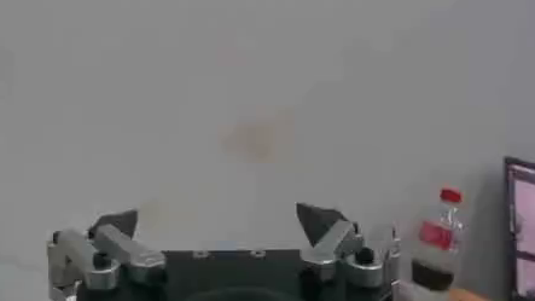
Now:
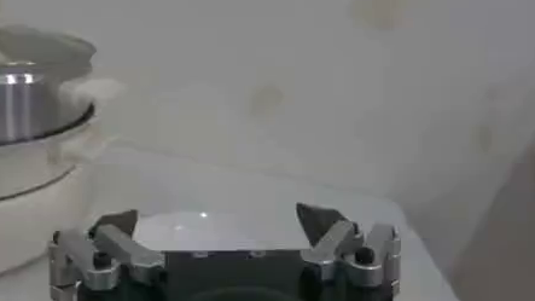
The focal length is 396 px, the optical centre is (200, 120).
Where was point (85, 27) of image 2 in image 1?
out of view
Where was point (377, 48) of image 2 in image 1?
[251, 176]
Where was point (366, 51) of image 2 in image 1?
[241, 177]
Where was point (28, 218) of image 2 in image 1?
out of view
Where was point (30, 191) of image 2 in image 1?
out of view
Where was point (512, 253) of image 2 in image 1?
out of view
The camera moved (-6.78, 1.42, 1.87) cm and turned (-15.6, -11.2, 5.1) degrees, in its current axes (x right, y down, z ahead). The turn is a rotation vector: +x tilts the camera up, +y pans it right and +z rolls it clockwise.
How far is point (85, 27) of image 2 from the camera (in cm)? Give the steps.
Same point in image 1: out of view, so can't triangulate
Depth by eye ≈ 73.5 cm
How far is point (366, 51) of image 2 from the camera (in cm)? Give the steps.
Same point in image 1: (241, 177)
Lens distortion: small
With the camera's turn undone = (241, 177) rotated by (15.6, 11.2, -5.1) degrees = (322, 61)
Shift in x = 322 − 366 = -44 px
Pixels from centre = 322 − 200 = 122 px
Depth = (focal length × move right − pixels from centre × move ahead) ÷ shift = (396 × (-6.78) − 122 × 1.87) ÷ (-44) = (-2684.88 − 228.14) ÷ (-44) = -2913.02 ÷ (-44) = 66.2 cm
